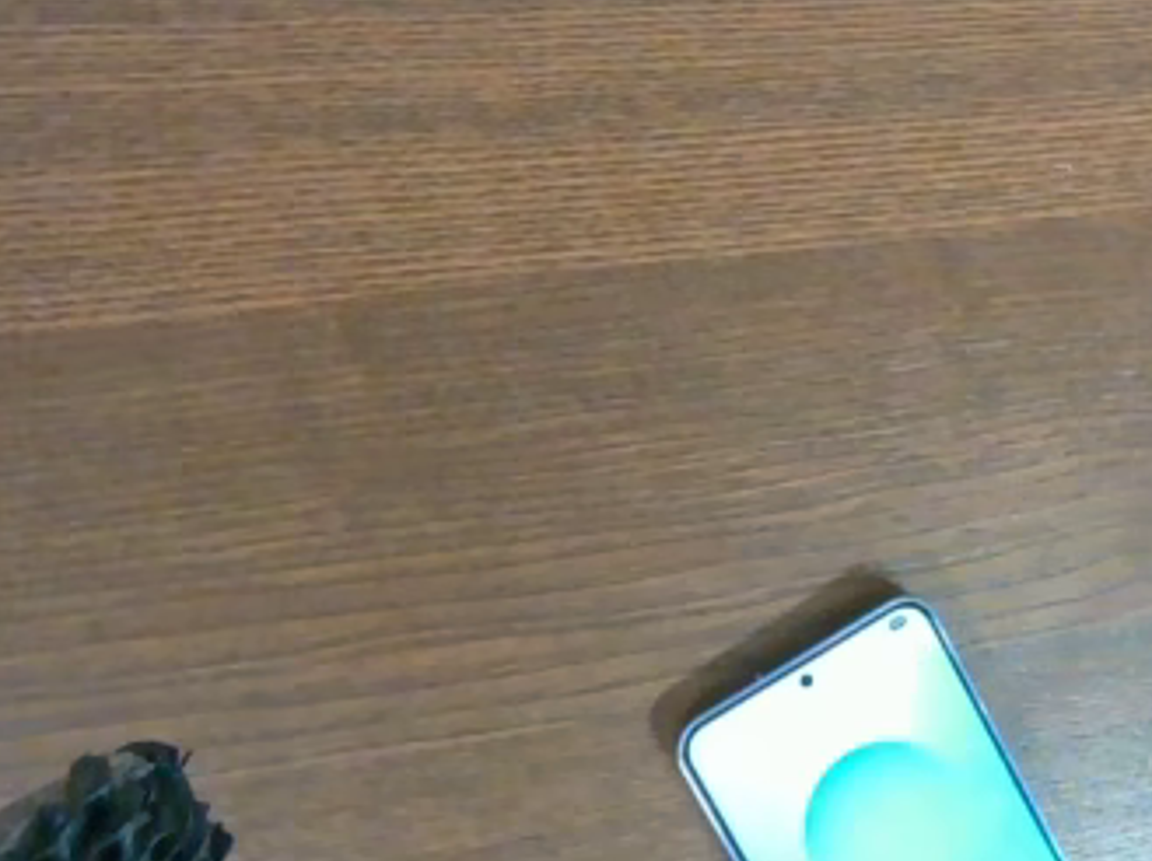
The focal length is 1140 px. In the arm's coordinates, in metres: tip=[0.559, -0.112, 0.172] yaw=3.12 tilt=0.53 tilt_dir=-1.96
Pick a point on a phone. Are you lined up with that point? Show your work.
Phone: pixel (849, 768)
Where the gripper would land: (581, 569)
Gap right in the image ≈ 0.063 m
Gap up in the image ≈ -0.048 m
Image right, in the arm's axes = (cos(yaw), sin(yaw)) = (cos(3.12), sin(3.12)) = (-1.000, 0.022)
Image up, in the arm's axes = (-sin(yaw), cos(yaw)) = (-0.022, -1.000)
Move = gap right · image right + gap up · image up = 0.063 · (-1.000, 0.022) + (-0.048) · (-0.022, -1.000) = (-0.062, 0.049) m
Goal = tip + move = (0.559, -0.112) + (-0.062, 0.049) = (0.497, -0.063) m
Length of the move = √((-0.062)² + 0.049²) = 0.079 m
Lined up (within 0.02 m)? 0.079 ≥ 0.02, so no
